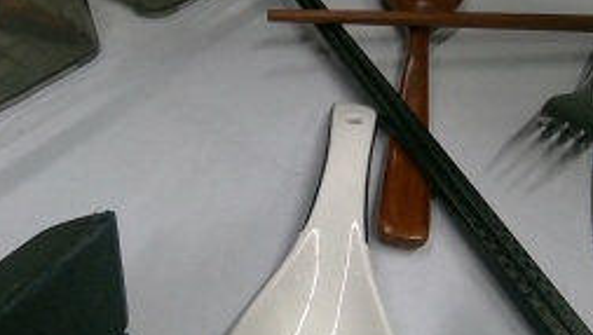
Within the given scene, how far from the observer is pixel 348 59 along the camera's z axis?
7.82 inches

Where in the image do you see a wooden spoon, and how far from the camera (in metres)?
(409,92), 0.191 metres

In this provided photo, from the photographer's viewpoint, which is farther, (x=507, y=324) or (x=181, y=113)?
(x=181, y=113)

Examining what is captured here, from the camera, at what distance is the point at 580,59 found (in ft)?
0.743

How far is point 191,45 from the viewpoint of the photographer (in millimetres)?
217

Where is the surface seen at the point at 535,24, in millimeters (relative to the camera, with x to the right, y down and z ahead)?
(103, -62, 217)

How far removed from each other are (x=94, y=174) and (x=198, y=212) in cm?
3.7

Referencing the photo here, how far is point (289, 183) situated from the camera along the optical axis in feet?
0.557

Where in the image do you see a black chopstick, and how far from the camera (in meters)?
[481, 226], 0.150 meters

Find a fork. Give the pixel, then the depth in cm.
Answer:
(587, 80), 21.4 cm

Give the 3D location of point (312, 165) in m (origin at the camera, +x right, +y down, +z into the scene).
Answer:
(0.006, -0.001, 0.176)

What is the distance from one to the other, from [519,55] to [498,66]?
0.050 feet

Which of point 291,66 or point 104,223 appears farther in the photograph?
point 291,66

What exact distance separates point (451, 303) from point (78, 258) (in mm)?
106

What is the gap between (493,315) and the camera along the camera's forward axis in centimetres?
14.0

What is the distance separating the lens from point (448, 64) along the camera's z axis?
218 mm

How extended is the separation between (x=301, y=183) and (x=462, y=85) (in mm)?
87

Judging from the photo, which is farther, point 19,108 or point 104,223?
point 19,108

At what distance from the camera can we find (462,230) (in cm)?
15.9

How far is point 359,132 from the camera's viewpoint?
17.1 cm
